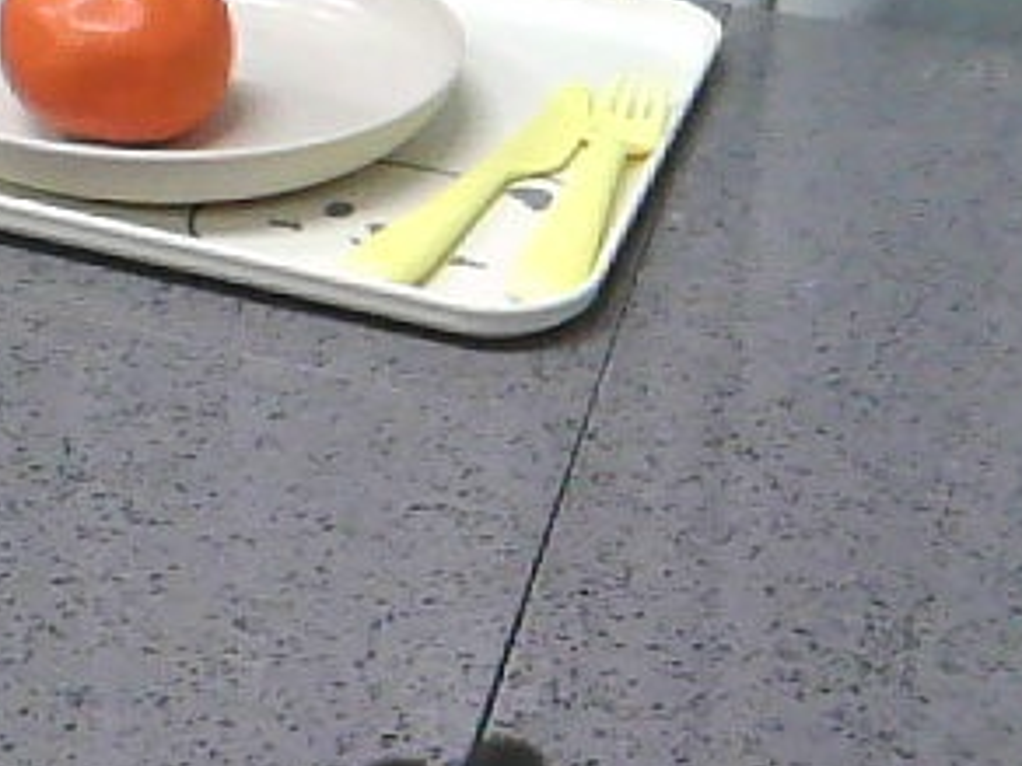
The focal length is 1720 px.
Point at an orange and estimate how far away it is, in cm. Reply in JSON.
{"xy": [117, 40], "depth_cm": 51.7}
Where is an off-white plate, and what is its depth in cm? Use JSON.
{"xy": [351, 57], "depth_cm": 62.8}
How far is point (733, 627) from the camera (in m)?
0.386
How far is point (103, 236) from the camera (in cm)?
49.6
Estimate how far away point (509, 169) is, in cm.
55.8
